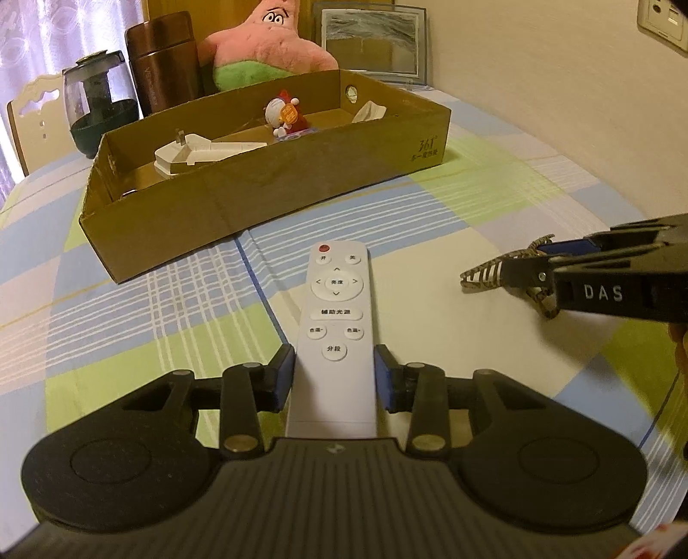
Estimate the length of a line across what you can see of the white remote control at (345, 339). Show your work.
Physical size ≈ 3.8 cm
Edge pixels: (296, 339), (373, 339)
Size in the image = 373 - 296 = 77 px
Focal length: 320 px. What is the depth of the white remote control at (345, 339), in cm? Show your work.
Distance = focal length * physical size / size in the image = 320 * 3.8 / 77 = 15.8 cm
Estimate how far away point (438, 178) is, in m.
0.298
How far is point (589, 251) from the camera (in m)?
0.154
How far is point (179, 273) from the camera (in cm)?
21.6
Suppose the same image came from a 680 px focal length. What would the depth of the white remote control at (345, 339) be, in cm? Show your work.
Distance = focal length * physical size / size in the image = 680 * 3.8 / 77 = 33.6 cm
